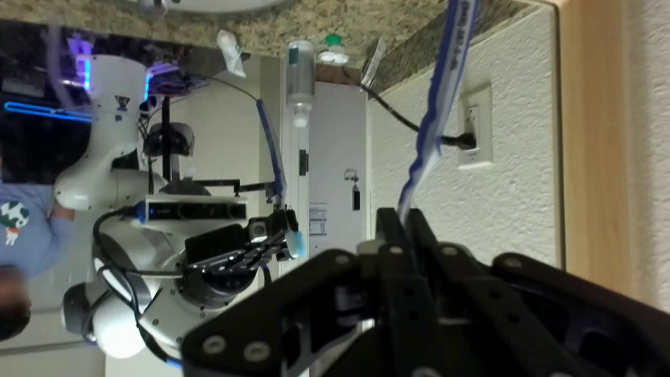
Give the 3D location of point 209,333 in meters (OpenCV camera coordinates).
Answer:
(-0.028, 0.032, 0.086)

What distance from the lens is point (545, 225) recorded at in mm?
463

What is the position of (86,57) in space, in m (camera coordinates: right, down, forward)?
(-0.594, -0.319, 0.919)

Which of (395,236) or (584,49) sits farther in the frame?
(584,49)

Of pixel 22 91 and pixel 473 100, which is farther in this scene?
pixel 22 91

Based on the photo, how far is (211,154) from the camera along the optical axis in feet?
7.247

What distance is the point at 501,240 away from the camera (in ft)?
1.724

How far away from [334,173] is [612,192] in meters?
2.785

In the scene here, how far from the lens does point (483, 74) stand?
56.4 cm

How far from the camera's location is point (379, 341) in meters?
0.088

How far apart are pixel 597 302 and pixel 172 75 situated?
3.819 feet

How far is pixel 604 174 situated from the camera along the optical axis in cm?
35.0

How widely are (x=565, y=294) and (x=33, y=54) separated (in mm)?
1212

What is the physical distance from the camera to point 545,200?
46.4cm

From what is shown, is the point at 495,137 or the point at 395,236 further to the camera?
the point at 495,137

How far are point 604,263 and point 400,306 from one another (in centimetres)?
37.4

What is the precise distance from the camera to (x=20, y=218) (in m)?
1.616
